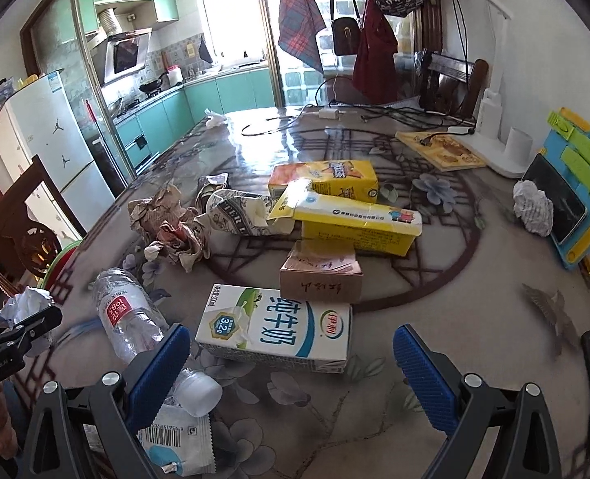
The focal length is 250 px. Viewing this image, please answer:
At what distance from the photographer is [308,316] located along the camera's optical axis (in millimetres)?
169

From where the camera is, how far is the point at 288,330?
0.164m

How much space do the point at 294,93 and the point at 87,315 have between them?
1228mm

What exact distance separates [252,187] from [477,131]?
0.514m

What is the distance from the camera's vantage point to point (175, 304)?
23.5 centimetres

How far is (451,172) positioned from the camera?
354 mm

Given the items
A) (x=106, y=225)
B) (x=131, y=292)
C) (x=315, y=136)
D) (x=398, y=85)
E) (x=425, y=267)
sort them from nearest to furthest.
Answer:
(x=131, y=292), (x=425, y=267), (x=106, y=225), (x=315, y=136), (x=398, y=85)

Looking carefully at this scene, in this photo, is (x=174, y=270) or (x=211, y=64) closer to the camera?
(x=174, y=270)

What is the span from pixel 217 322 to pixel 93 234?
38.0 centimetres

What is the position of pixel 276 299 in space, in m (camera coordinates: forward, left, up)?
(0.182, 0.014, -0.044)

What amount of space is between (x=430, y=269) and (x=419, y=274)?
1.5 centimetres

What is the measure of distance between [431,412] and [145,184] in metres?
0.563

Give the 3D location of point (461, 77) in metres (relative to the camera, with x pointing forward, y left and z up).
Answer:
(0.544, -0.532, 0.533)

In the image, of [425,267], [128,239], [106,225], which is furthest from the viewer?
[106,225]

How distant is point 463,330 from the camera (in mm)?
176

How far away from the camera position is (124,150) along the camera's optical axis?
4.794 feet

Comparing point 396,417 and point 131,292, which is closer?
point 396,417

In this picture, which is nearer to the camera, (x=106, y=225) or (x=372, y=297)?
(x=372, y=297)

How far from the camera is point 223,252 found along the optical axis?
27.9 centimetres

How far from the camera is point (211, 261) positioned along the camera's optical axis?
0.272 metres

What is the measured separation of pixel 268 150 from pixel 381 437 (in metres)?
0.469

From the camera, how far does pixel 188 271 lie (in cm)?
24.6

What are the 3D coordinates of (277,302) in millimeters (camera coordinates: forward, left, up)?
(180, 13, -46)
